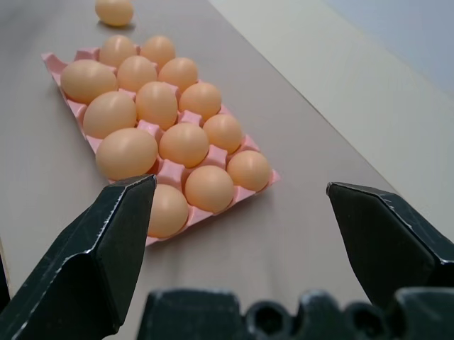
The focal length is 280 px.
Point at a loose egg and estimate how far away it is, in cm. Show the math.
Position in the image: (114, 10)
Endpoints: (97, 14), (133, 14)
Apparent size = 133 - 97 = 36 px
Physical size ≈ 4.9 cm
Distance from the camera = focal length · physical size / apparent size = 280 · 4.9 / 36 = 38.1 cm
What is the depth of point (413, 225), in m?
0.064
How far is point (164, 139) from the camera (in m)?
0.238
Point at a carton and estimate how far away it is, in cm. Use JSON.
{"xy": [50, 58], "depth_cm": 27.6}
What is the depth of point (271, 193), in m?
0.276
